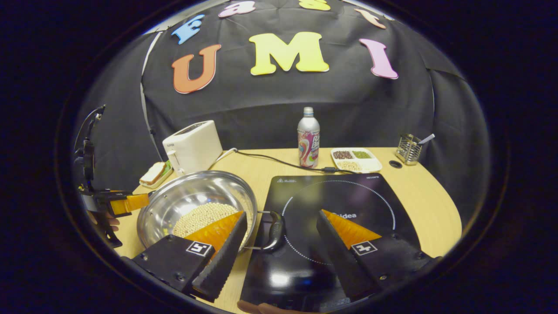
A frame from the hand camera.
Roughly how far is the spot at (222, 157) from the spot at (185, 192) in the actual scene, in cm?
Best guess: 28.2 cm.
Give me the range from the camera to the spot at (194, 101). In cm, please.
56.8 cm.
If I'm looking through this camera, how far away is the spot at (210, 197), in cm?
Its depth is about 29.0 cm.
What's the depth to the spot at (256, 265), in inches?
Roughly 5.4 in from the viewpoint.
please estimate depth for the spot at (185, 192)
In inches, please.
Around 10.9 in.
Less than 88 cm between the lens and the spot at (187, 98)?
yes
